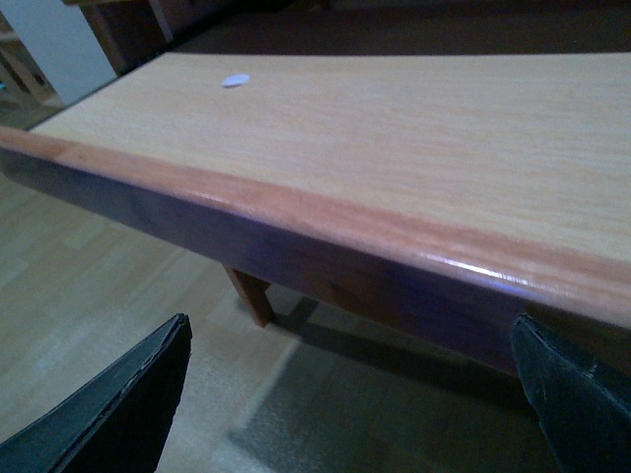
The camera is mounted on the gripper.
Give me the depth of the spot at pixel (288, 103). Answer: around 275 mm
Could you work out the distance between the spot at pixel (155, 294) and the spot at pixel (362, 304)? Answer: around 1110 mm
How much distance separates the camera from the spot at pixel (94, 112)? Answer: around 340 mm
